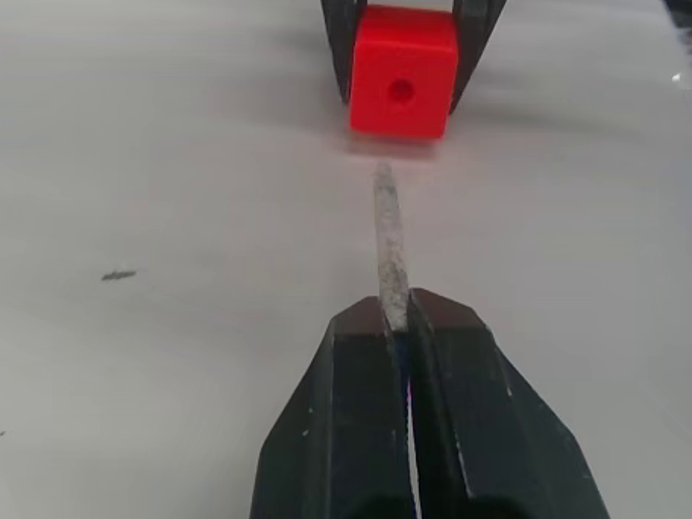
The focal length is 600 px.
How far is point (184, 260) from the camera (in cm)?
15.2
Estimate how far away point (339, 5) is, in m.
0.180
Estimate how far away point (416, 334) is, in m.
0.082
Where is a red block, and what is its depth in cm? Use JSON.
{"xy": [402, 69], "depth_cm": 16.4}
